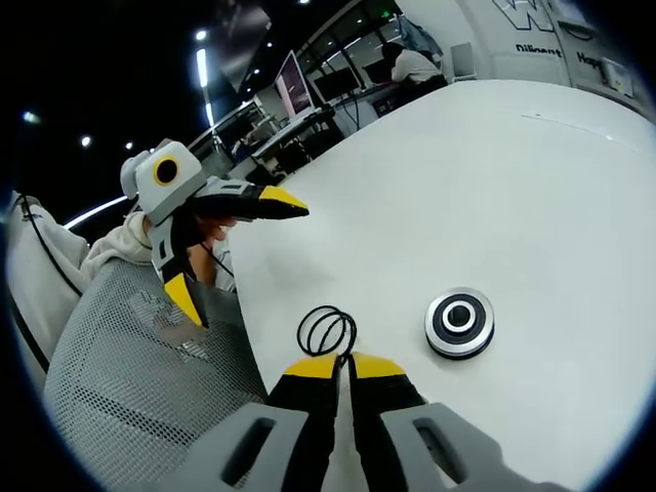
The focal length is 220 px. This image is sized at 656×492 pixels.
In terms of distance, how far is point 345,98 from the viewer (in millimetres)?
2006

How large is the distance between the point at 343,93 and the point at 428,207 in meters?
2.668

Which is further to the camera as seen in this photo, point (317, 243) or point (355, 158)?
point (355, 158)

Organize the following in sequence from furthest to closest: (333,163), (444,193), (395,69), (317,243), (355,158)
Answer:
(395,69)
(333,163)
(355,158)
(317,243)
(444,193)

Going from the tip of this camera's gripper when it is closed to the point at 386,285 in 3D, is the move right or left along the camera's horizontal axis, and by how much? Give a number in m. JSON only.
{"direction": "right", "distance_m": 0.036}

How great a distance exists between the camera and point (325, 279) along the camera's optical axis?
20.9 cm

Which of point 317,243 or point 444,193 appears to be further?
point 317,243

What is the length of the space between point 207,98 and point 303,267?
15.889 ft

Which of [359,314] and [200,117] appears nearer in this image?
[359,314]

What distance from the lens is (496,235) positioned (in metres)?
0.141

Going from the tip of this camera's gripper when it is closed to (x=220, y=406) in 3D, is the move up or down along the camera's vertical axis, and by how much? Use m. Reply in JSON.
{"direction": "down", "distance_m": 0.070}

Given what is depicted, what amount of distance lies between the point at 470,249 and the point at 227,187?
0.762ft

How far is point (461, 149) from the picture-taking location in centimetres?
25.0

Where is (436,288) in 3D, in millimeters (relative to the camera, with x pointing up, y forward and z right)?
(-26, 143, 71)

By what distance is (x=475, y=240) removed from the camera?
0.494 feet

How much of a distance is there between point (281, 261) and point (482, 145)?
32.8cm

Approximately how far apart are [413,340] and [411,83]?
215.5 cm

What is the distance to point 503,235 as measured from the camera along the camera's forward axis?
13.7 cm

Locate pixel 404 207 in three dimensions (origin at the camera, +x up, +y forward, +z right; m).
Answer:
(0.049, 0.225, 0.074)

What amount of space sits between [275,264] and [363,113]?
2015 millimetres

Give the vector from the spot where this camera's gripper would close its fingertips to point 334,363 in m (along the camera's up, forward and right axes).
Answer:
(0.011, -0.035, -0.005)

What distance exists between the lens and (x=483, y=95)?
39.4 centimetres

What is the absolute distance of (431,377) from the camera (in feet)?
0.339

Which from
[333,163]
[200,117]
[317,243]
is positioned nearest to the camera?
[317,243]

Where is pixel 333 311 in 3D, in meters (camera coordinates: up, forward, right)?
(-0.049, 0.178, -0.002)

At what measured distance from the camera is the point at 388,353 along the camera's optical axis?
0.422 feet

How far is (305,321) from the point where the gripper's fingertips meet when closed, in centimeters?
6.6
